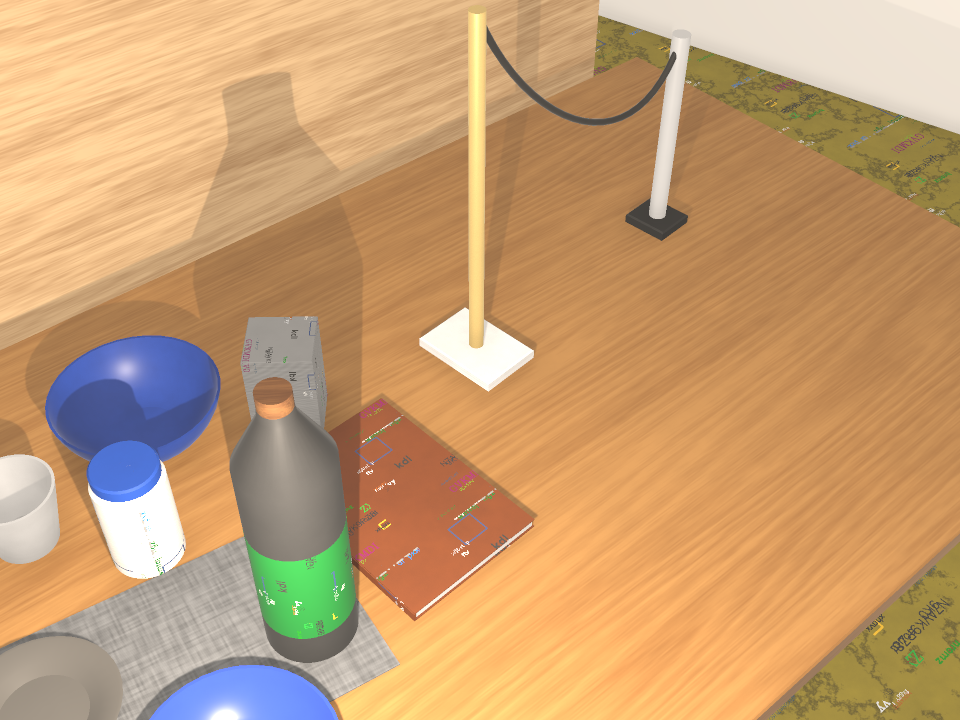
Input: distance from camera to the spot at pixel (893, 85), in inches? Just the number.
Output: 119.8
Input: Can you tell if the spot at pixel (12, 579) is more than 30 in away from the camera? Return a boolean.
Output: true
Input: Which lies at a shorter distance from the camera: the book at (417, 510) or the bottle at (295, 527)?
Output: bottle
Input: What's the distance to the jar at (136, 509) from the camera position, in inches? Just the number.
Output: 41.2
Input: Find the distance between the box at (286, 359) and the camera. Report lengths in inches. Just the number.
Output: 46.3
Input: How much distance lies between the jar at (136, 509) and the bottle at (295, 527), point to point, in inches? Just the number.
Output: 8.2
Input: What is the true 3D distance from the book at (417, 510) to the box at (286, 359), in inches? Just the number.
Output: 8.1
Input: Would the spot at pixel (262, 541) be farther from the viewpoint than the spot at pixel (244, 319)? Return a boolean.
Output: false
